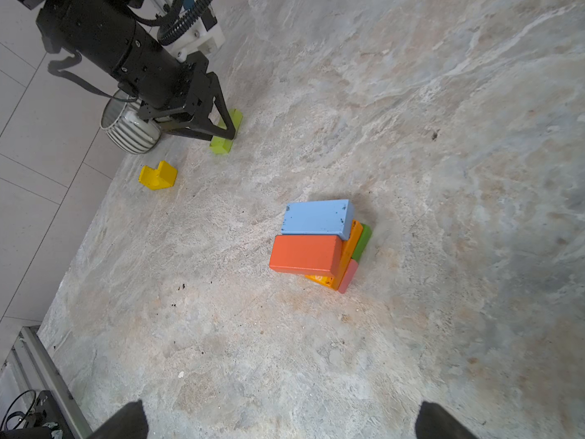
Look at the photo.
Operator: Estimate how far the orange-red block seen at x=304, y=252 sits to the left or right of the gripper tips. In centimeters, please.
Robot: Estimate: 2.4 cm to the right.
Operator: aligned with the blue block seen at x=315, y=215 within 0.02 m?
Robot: no
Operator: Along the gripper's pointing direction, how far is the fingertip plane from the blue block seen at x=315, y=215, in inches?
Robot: 6.6 in from the fingertips.
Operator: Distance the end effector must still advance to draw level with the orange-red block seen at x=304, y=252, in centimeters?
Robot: Approx. 15.0 cm.
